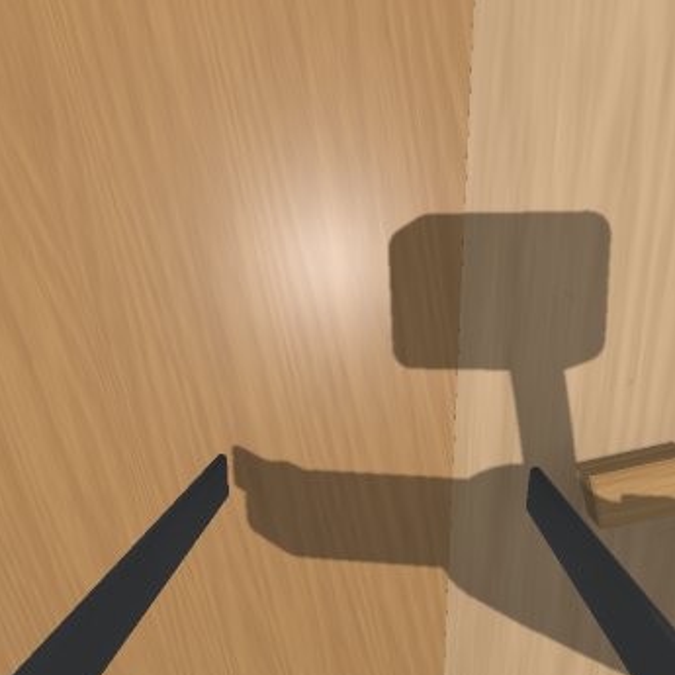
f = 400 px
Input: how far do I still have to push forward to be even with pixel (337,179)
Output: 0.7 cm
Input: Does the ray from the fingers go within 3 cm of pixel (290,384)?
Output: No
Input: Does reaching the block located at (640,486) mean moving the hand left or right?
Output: Right
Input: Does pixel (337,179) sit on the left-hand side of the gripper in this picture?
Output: Yes
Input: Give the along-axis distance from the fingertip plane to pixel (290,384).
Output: 0.8 cm
